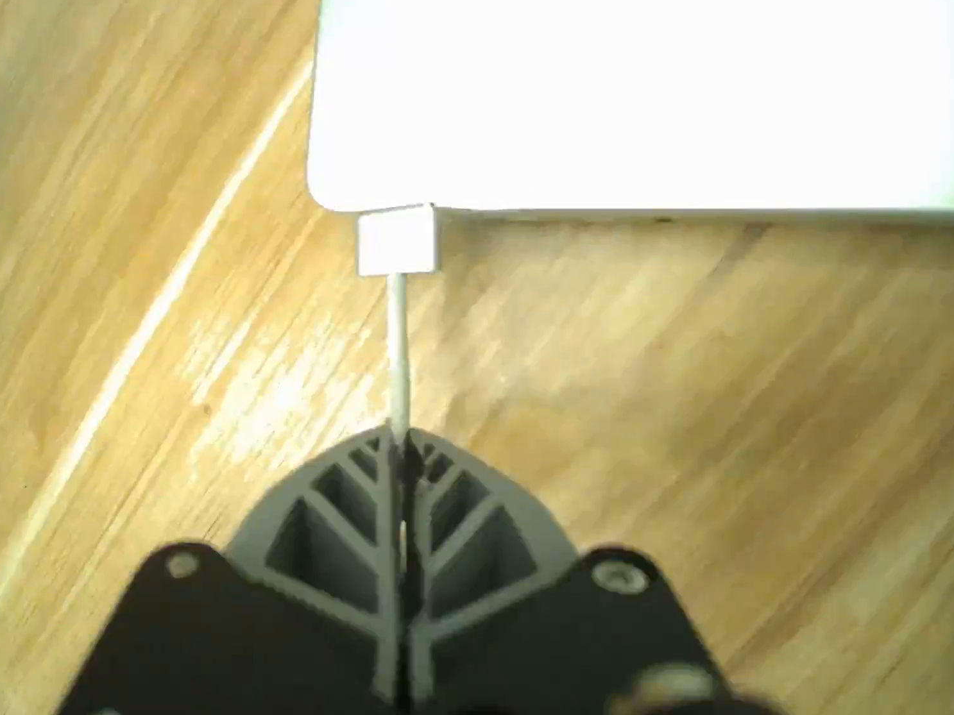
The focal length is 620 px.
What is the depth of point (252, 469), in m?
0.157
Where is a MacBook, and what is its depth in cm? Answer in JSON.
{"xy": [695, 4], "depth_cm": 10.8}
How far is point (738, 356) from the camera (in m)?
0.115
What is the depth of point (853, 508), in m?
0.105
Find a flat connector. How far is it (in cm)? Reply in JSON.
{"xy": [398, 240], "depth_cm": 12.0}
